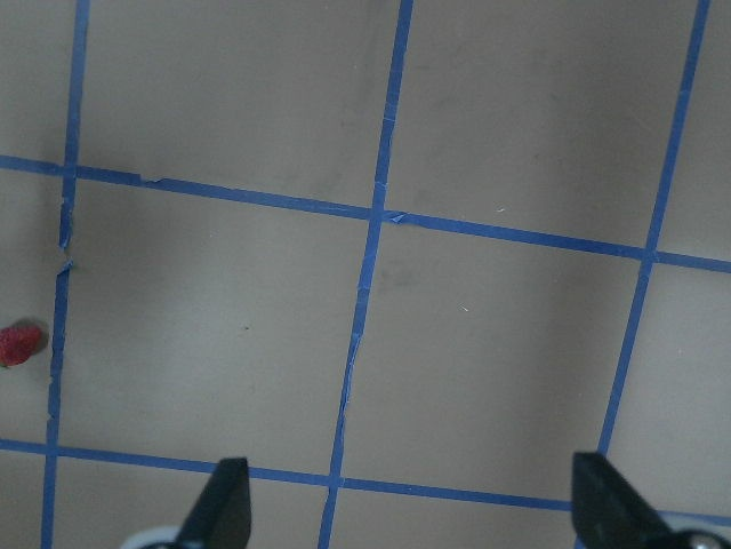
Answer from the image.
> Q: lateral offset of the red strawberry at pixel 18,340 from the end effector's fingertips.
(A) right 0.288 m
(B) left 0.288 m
(B) left 0.288 m
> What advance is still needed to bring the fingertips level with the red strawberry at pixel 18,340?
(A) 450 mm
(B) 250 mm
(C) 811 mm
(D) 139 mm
(B) 250 mm
